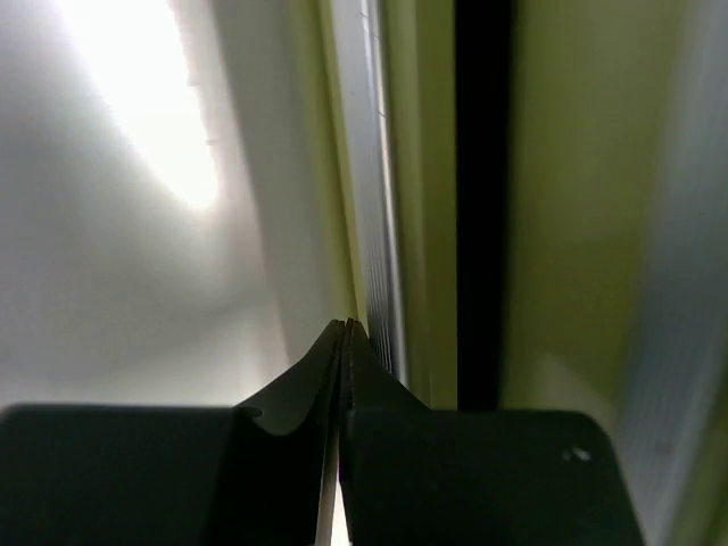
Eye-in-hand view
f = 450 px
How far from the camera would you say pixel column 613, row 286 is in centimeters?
7.5
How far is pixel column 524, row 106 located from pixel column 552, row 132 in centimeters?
1.1
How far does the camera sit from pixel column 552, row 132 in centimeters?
8.5
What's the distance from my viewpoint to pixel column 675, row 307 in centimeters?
6.3
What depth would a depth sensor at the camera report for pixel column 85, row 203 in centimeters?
13.6
